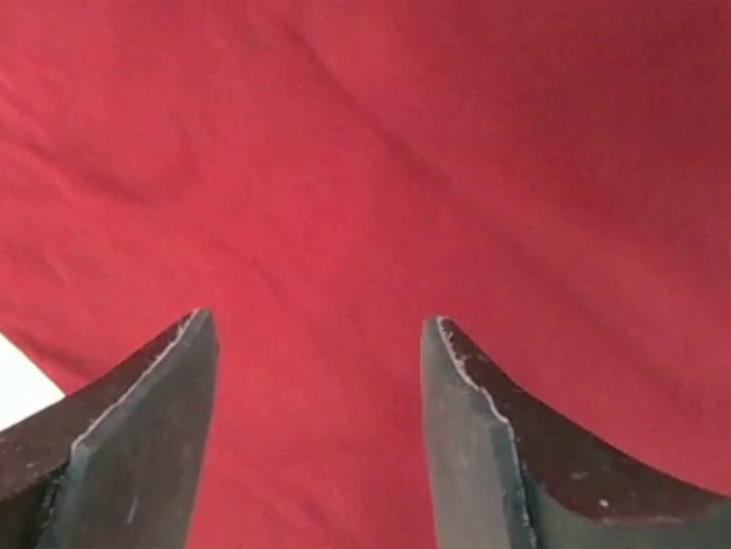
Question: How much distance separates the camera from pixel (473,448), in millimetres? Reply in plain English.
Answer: The range from the camera to pixel (473,448) is 92 mm.

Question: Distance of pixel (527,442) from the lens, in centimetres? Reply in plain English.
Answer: From the lens, pixel (527,442) is about 8.9 cm away.

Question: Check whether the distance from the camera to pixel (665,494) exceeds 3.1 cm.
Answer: yes

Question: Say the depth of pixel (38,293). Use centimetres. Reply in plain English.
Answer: The range from the camera to pixel (38,293) is 34.7 cm.

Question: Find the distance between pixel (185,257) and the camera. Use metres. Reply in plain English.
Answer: Seen from the camera, pixel (185,257) lies at a depth of 0.304 m.

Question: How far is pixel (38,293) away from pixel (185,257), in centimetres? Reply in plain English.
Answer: The 3D distance between pixel (38,293) and pixel (185,257) comes to 8.6 cm.

